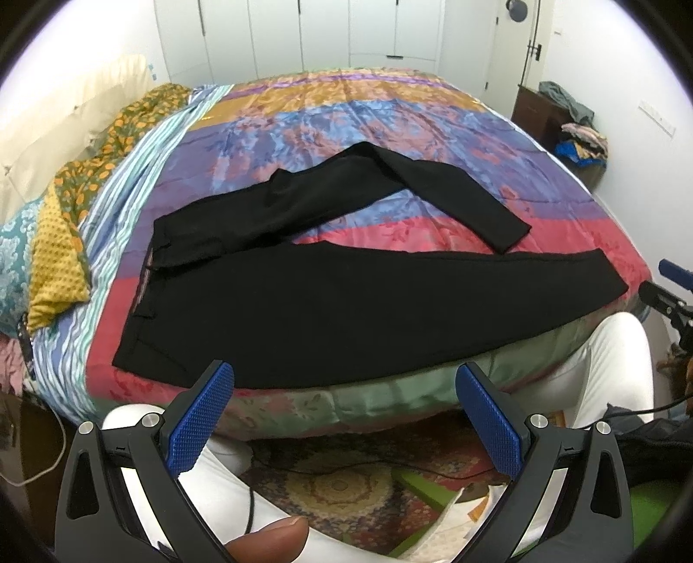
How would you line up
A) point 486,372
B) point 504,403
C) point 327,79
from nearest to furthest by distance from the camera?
point 504,403 < point 486,372 < point 327,79

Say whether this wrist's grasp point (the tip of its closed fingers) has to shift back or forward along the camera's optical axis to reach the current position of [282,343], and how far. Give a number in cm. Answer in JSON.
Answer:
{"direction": "forward", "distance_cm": 17.5}

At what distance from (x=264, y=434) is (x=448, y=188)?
545 millimetres

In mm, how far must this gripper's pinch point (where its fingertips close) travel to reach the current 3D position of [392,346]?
182

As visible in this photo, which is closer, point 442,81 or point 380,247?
point 380,247

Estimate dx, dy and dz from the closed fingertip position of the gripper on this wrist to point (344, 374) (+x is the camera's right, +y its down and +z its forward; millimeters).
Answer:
(3, 62, 153)

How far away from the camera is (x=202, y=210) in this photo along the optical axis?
47.6 centimetres

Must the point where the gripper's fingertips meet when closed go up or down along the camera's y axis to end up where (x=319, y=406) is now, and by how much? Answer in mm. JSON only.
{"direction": "down", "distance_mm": 105}

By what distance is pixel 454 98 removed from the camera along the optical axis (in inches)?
35.39

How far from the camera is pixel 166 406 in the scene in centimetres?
27.8

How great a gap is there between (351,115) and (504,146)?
0.491 metres

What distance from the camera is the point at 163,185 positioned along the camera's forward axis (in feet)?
1.819

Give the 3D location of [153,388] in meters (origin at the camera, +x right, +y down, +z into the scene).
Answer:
(-0.258, 0.138, 0.277)

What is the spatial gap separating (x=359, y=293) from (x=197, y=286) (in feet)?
0.796

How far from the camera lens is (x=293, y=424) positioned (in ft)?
0.983

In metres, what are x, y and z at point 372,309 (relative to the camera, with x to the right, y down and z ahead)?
(0.037, 0.028, 0.331)

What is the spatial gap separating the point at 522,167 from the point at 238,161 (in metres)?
0.759

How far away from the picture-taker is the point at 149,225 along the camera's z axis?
475 millimetres

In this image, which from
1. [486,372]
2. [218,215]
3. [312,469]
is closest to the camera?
[486,372]

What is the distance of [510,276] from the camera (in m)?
0.353

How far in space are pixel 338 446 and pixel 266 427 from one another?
16.81 inches

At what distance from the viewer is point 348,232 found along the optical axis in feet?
1.434

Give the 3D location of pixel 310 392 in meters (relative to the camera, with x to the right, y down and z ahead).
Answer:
(-0.036, 0.120, 0.285)

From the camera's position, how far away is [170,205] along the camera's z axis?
1.661 ft

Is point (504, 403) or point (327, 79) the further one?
point (327, 79)

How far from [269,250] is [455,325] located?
0.930ft
